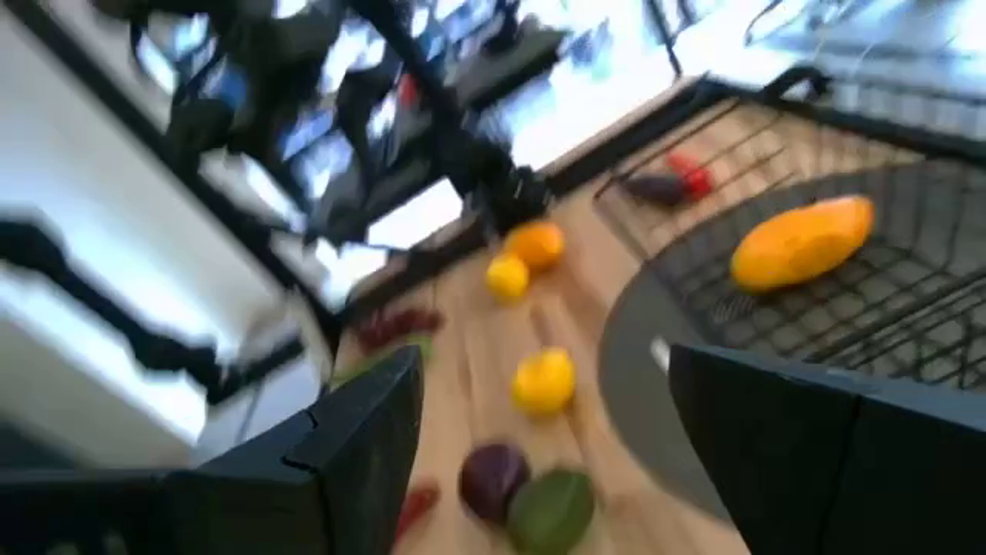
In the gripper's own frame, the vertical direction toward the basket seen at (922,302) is down.
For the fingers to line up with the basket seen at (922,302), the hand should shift 28.7 cm to the right.
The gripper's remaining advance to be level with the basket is 22.7 cm.
